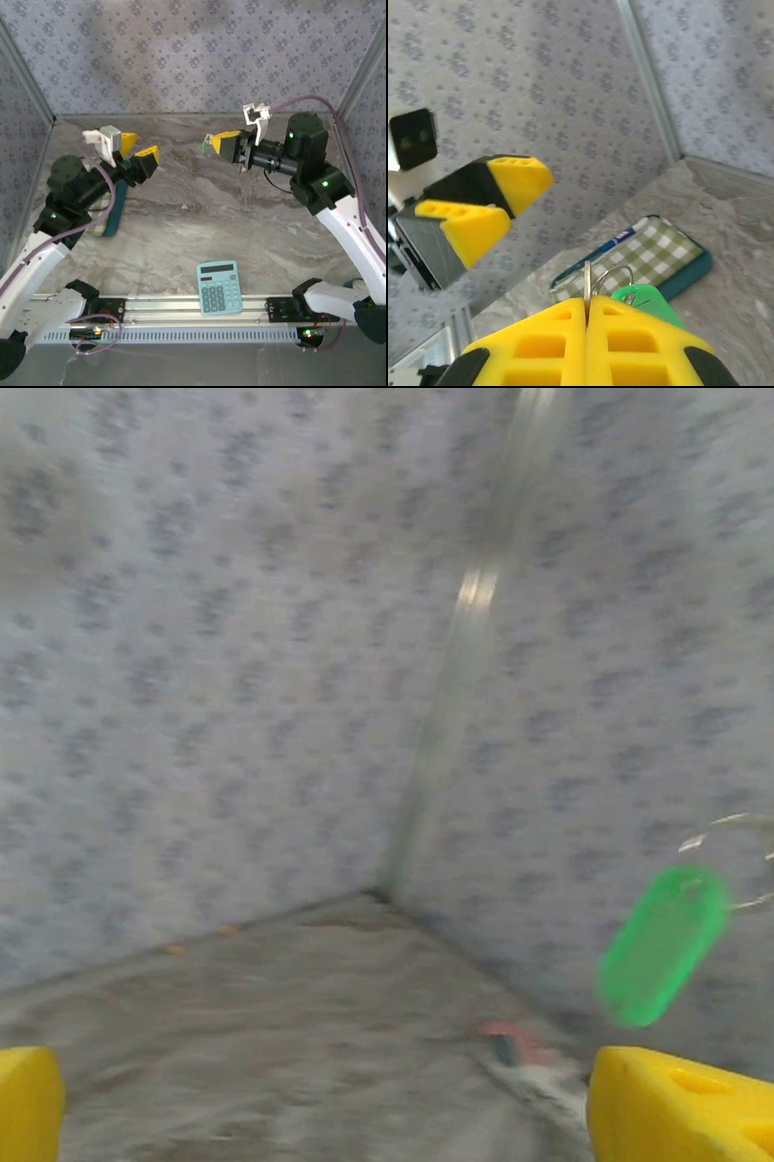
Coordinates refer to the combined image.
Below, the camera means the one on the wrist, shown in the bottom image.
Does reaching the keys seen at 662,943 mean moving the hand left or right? right
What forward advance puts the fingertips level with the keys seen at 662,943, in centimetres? 8.4
